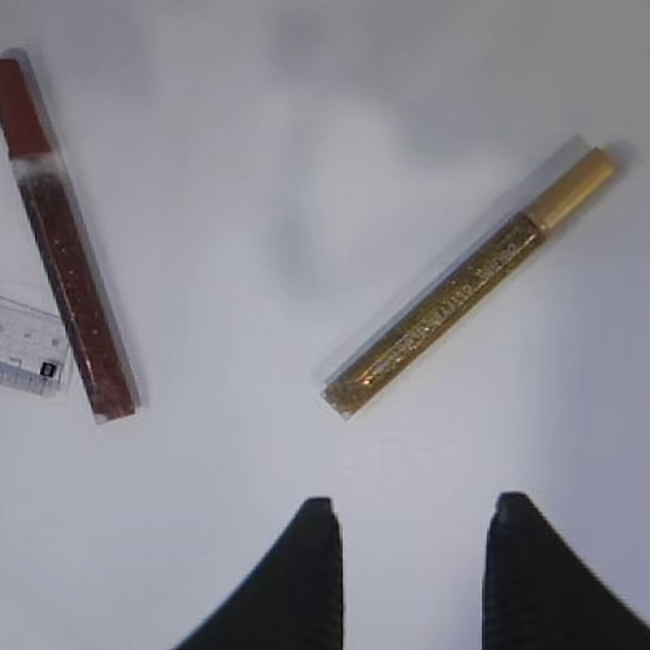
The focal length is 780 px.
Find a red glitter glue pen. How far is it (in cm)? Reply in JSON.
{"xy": [40, 176], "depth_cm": 28.2}
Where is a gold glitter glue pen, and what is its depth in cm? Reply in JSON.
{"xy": [521, 236], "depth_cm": 27.1}
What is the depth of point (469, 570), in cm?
30.9
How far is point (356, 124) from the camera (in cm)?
27.7
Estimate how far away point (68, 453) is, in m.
0.309
